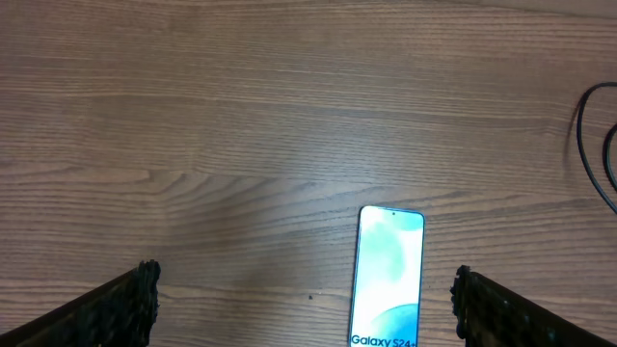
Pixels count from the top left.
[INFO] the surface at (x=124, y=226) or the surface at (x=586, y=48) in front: The surface at (x=124, y=226).
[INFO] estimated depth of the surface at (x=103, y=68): 36 cm.
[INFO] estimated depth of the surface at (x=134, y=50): 37 cm.
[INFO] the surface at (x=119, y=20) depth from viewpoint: 37 cm.
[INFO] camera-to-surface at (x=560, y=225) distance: 38 cm.
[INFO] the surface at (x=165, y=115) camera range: 36 cm.
